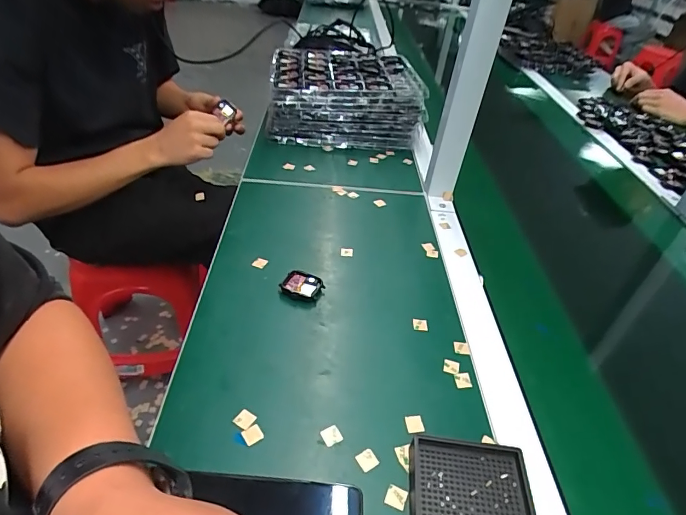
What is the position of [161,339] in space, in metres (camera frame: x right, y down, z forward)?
(-0.546, 0.249, 1.313)

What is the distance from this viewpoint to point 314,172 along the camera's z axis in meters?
0.738

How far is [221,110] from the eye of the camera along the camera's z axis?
2.724ft

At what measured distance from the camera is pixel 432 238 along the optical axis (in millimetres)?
617

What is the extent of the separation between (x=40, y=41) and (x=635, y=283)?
3.660 ft

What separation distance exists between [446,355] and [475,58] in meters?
0.383

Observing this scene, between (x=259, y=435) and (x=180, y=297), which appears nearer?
(x=259, y=435)

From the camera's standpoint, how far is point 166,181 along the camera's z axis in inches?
34.47

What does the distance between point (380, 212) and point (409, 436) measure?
0.374 meters

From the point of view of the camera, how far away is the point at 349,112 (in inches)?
30.78

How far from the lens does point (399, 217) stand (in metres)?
0.660

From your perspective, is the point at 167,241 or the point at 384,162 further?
the point at 167,241

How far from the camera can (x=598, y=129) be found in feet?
3.380

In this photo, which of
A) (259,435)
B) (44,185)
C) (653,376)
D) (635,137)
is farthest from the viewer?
(635,137)

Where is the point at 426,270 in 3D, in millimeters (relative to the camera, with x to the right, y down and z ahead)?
(111, 17, 578)

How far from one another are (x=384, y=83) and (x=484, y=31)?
1.023ft

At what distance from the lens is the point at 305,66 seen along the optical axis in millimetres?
869

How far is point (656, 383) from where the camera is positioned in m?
0.869

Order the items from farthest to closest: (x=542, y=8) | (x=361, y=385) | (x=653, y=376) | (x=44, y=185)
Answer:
(x=542, y=8), (x=653, y=376), (x=44, y=185), (x=361, y=385)

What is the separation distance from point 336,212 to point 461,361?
0.996 feet

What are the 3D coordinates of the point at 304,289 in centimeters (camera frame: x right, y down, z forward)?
(-4.6, 3.8, 51.3)

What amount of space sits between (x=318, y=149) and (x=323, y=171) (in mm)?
79

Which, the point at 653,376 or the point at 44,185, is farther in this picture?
the point at 653,376
